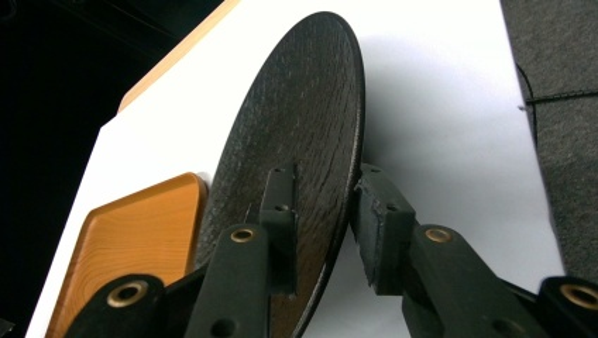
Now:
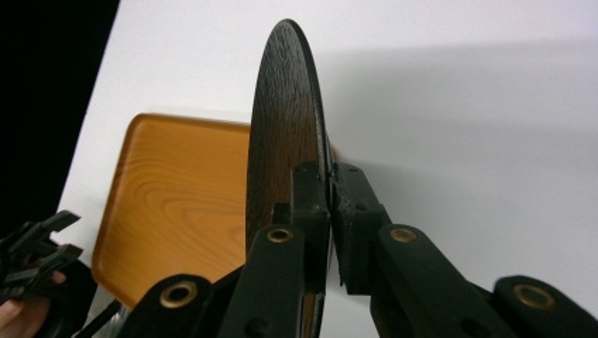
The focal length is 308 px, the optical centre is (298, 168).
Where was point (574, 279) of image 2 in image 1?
hidden
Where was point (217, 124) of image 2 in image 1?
[134, 196]
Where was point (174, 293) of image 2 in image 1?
on the gripper
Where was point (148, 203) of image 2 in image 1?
[85, 295]
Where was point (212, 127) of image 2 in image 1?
[133, 202]
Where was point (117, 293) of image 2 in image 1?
out of view
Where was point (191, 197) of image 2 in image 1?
[112, 275]
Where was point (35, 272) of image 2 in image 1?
out of view
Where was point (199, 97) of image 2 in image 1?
[131, 181]
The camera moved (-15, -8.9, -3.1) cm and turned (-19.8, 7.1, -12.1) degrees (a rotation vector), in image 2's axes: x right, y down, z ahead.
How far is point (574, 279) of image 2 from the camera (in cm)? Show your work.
Match in image 1: hidden, so can't triangulate
Depth by eye: about 19.5 cm
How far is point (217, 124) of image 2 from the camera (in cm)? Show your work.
Match in image 1: (134, 196)
Lens distortion: small
Corrected for the turn = (134, 196) rotated by (19.8, -7.1, 12.1) degrees = (80, 41)
Shift in x = 80 - 217 = -137 px
Pixels from centre = 80 - 298 = -218 px
Depth = (focal length * move right - pixels from centre * move ahead) / shift = (308 * (-15) - (-218) * (-3.1)) / (-137) = (-4620 - 675.8) / (-137) = -5295.8 / (-137) = 38.7 cm
